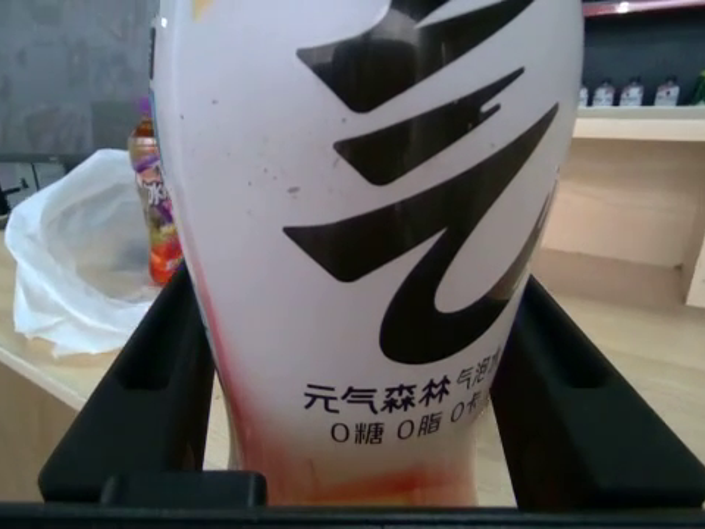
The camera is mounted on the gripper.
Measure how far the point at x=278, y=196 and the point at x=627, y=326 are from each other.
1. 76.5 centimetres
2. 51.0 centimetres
2.
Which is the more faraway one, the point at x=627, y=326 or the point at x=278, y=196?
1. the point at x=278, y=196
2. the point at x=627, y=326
2.
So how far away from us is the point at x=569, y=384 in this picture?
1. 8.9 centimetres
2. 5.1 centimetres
1.
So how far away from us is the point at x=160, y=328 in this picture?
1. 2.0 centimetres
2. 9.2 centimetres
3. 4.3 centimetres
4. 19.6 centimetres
2.
